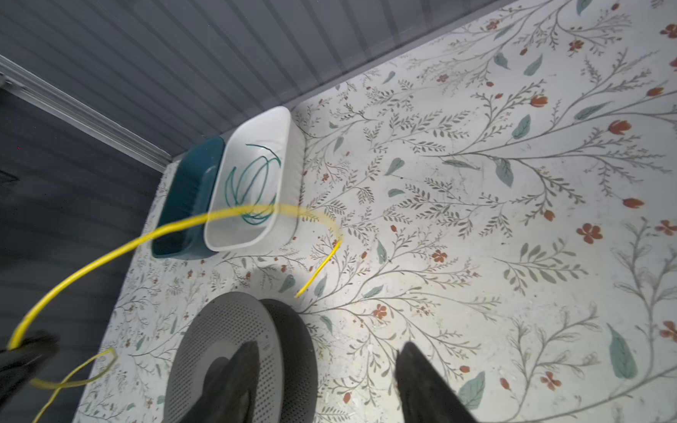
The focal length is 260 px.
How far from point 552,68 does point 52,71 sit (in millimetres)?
944

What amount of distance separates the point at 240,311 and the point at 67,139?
709 millimetres

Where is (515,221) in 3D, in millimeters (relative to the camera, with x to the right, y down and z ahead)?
(181, 9, 271)

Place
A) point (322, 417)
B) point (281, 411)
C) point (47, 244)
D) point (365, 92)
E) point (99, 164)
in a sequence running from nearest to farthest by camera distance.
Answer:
point (281, 411)
point (322, 417)
point (365, 92)
point (47, 244)
point (99, 164)

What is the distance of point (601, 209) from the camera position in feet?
0.79

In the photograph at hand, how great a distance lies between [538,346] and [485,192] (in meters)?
0.14

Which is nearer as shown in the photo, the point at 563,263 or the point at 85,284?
the point at 563,263

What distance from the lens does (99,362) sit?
56.5cm

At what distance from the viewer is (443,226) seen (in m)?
0.30

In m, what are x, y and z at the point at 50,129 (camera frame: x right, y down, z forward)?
(-0.708, -0.190, 0.605)

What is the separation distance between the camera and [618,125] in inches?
10.17

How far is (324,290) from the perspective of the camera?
1.153 feet

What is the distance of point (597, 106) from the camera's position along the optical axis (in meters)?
0.27

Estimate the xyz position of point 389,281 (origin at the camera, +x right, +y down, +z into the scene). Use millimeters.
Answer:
(60, 78, 312)

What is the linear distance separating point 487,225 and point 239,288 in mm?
379

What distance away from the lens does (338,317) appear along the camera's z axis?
1.075 feet

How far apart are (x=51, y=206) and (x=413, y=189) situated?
82.1 cm

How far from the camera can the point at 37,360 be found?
136mm

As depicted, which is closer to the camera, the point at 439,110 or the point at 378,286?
the point at 378,286

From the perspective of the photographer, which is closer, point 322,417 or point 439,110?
point 322,417

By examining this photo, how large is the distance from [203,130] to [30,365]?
2.239 feet

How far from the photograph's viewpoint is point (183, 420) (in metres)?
0.06

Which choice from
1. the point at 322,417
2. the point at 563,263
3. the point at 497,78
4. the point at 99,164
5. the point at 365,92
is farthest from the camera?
the point at 99,164
